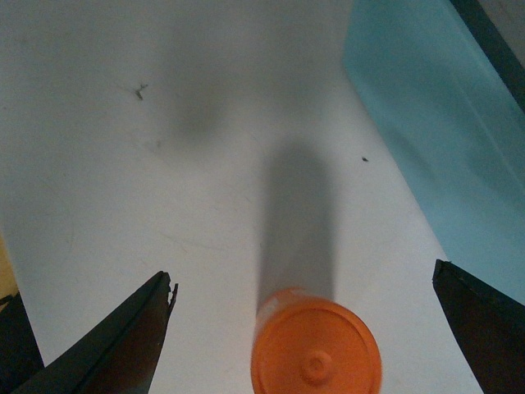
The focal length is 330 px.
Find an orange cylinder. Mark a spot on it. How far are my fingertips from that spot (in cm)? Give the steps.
Where the fingertips would meet: pixel (288, 274), depth ≈ 10.0 cm
Orange cylinder: pixel (314, 348), depth ≈ 10.7 cm
Ahead = object depth − fingertip depth = 10.7 − 10.0 = 0.7 cm
Right of the fingertips ≈ 0.9 cm
Down from the fingertips ≈ 2.6 cm
Distance = √(ahead² + right² + down²) = √(0.7² + 0.9² + 2.6²) = 2.8 cm
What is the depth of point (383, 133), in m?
0.199
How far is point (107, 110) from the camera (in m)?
0.201
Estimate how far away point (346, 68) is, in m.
0.208
